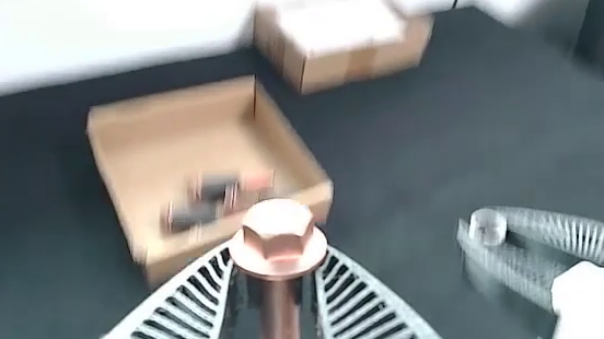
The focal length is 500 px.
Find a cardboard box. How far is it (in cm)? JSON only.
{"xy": [152, 142], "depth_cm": 47.9}
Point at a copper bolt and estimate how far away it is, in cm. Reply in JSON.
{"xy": [280, 235], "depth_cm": 10.4}
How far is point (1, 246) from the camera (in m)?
0.363
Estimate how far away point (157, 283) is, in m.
0.378
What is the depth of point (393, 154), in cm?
54.2
